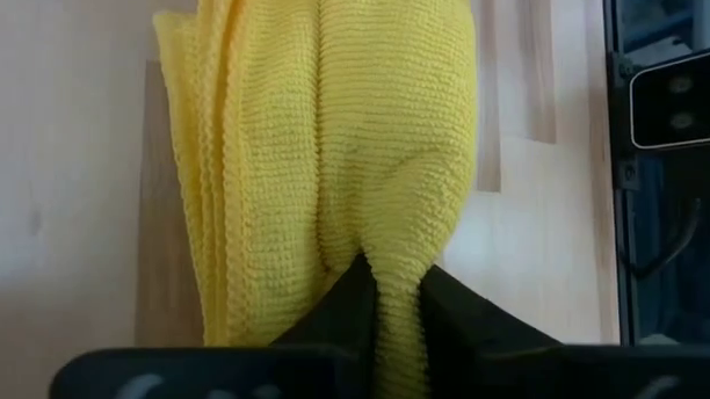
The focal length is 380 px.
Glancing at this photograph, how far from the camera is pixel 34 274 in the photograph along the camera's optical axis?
0.257ft

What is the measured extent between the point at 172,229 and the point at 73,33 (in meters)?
0.050

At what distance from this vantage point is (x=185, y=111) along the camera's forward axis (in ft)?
0.306

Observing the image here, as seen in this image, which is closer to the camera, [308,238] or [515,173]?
[308,238]

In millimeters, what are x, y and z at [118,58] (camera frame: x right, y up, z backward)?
(-57, 34, -90)

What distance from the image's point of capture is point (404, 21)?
95 millimetres

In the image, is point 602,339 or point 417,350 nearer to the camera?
point 417,350

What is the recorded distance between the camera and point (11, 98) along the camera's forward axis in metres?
0.079

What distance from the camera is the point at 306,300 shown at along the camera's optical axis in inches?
3.57

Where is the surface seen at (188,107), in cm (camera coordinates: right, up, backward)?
(-4.2, 2.3, -9.4)

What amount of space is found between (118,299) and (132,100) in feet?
0.156

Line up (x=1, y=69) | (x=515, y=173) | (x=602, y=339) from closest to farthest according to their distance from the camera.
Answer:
(x=1, y=69) → (x=515, y=173) → (x=602, y=339)

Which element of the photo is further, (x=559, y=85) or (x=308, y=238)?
(x=559, y=85)

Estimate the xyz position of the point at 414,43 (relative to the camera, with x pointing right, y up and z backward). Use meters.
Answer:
(0.015, 0.039, -0.094)

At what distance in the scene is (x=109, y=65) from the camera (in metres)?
0.089

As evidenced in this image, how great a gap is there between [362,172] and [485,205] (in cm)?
8.0

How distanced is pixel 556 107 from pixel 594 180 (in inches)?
1.91

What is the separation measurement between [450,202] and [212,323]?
2.53 inches

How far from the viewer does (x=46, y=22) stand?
8.3 cm

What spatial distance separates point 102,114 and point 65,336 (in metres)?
0.051

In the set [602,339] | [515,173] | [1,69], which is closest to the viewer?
[1,69]

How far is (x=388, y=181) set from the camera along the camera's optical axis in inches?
3.61

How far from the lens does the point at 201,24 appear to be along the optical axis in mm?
96
